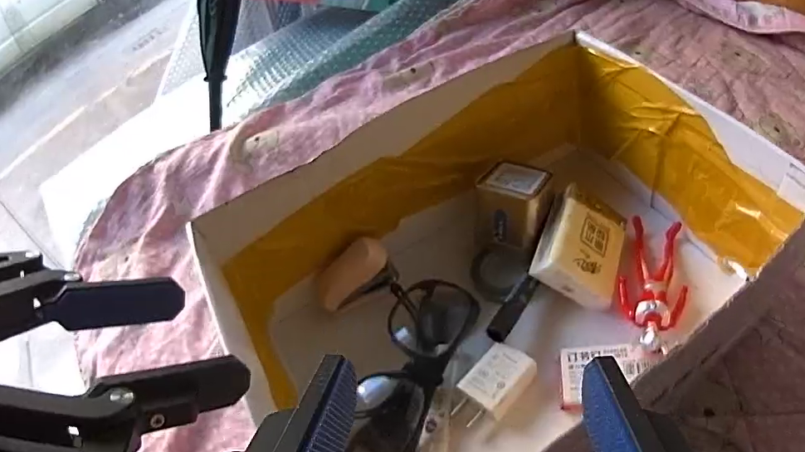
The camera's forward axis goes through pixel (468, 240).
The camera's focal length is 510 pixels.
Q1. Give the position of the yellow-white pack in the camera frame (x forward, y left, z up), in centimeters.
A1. (32.7, -7.5, -1.5)

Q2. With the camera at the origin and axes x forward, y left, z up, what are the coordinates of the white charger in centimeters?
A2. (29.6, -2.0, -8.6)

